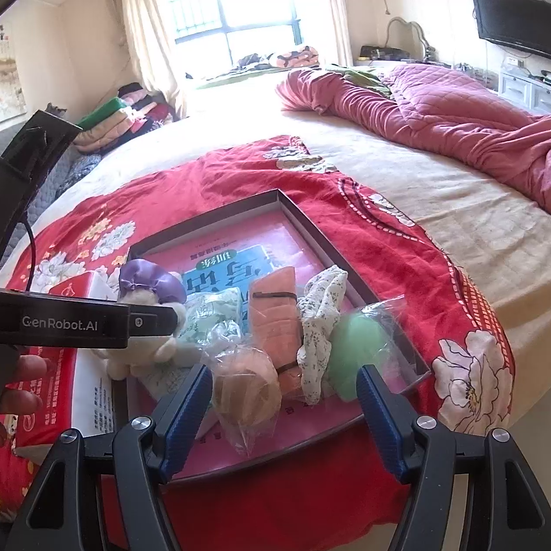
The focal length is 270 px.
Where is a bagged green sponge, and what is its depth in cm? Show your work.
Pixel: (361, 341)
Edges: (329, 380), (378, 322)
Span in the image = √((378 - 329)² + (380 - 322)²) = 76 px
Physical span ≈ 5.0 cm
Depth = focal length × physical span / span in the image = 270 × 5.0 / 76 = 17.8 cm
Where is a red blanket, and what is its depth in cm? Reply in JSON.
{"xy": [314, 499], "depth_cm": 14.5}
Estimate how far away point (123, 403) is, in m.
0.183
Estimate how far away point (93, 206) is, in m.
0.545
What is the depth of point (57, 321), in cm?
8.3
